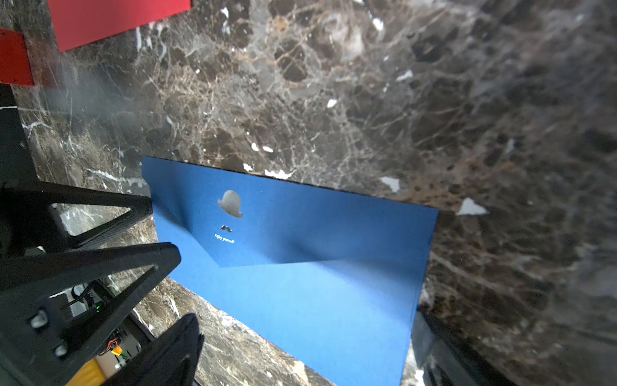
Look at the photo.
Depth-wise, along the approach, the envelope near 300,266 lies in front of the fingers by 3.1cm.
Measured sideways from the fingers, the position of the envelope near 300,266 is 0.3cm to the left.
